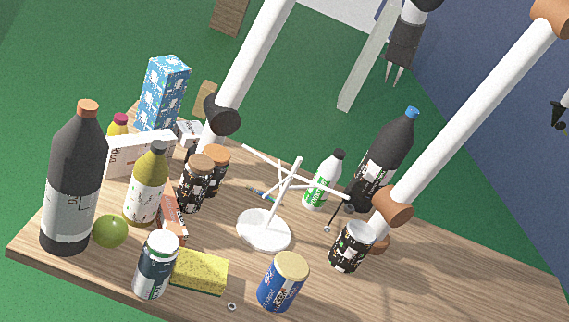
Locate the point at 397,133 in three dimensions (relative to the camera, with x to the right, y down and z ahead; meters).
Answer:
(0.271, -0.065, 1.250)

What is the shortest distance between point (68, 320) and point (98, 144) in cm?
126.5

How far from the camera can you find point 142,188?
0.987 meters

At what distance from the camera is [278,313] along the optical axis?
3.309 feet

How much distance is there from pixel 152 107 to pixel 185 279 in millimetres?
470

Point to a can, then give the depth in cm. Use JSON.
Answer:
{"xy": [282, 281], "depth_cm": 95.6}

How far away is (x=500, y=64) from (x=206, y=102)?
632 millimetres

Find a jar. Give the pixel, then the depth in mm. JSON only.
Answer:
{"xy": [194, 182], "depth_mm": 1074}

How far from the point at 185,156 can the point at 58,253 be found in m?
0.419

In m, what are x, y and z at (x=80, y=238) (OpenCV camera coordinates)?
(-0.368, 0.140, 0.919)

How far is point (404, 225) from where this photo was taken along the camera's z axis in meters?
1.415

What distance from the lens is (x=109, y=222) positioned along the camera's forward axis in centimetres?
95.2

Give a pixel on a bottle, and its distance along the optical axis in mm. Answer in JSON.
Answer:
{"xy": [146, 186], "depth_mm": 984}

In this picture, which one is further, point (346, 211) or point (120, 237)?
point (346, 211)

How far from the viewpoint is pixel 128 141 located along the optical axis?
1109 mm

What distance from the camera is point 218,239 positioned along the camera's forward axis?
1110 mm

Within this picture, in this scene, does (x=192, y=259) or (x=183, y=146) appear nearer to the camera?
(x=192, y=259)

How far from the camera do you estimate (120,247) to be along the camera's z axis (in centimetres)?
99.4

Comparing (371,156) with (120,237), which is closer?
(120,237)

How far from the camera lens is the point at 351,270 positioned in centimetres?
116.8
